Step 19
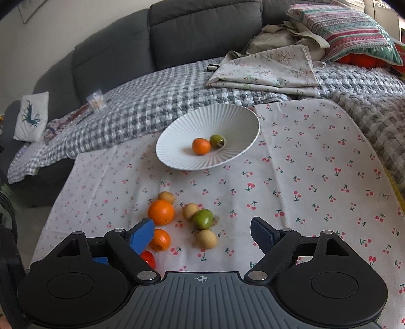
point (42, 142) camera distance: 818 millimetres
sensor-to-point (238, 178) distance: 319 millimetres
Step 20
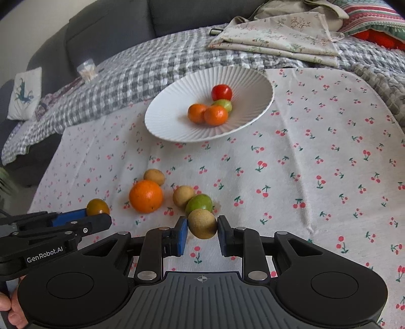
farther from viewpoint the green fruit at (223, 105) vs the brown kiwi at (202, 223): The green fruit
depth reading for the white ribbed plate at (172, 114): 319 millimetres
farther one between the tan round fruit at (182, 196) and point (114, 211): Point (114, 211)
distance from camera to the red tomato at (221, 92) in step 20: 295 millimetres
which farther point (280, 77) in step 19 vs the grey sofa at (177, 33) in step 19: The grey sofa at (177, 33) in step 19
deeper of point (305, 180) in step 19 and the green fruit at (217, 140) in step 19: The green fruit at (217, 140) in step 19
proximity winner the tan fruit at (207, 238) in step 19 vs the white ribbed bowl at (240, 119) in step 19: The tan fruit
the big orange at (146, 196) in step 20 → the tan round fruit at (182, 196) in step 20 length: 44 millimetres
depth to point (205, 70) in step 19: 650 millimetres
